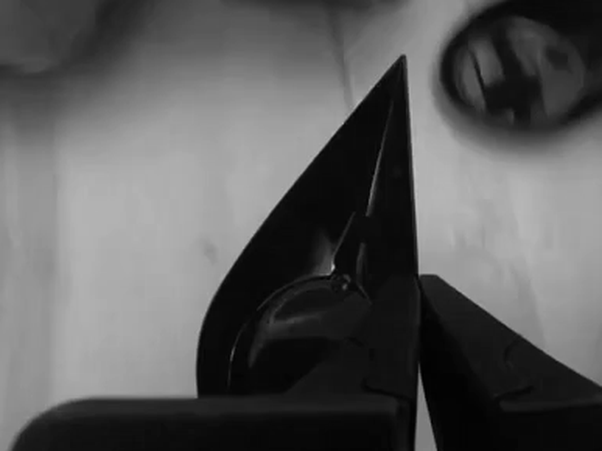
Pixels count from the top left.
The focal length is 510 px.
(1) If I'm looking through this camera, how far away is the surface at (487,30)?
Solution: 15.6 cm
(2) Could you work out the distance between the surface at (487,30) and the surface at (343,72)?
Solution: 4.9 cm
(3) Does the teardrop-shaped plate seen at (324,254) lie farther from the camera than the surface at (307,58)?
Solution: no
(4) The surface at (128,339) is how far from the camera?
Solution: 15.2 cm
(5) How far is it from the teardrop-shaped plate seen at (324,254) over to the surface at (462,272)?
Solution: 4.6 cm
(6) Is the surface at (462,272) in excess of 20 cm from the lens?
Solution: no
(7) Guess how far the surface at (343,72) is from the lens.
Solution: 16.3 cm
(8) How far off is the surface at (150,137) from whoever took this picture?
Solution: 16.5 cm
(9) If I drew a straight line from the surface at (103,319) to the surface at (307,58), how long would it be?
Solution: 10.1 cm
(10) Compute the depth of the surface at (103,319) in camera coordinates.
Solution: 15.4 cm
